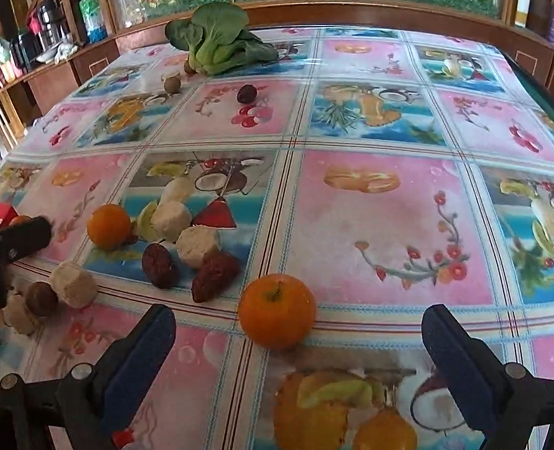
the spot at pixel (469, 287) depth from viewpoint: 144 mm
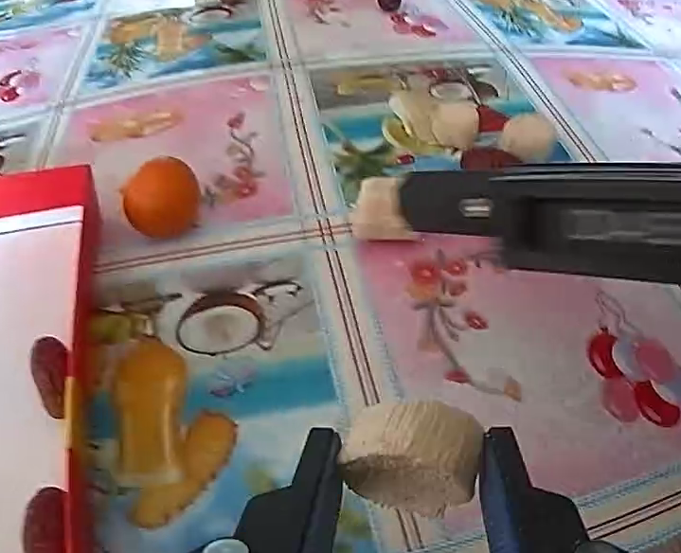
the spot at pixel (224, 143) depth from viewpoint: 291 mm
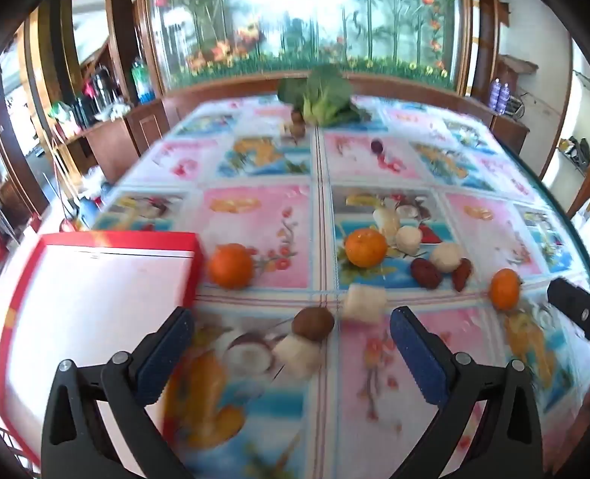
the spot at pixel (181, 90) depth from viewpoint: 987 mm
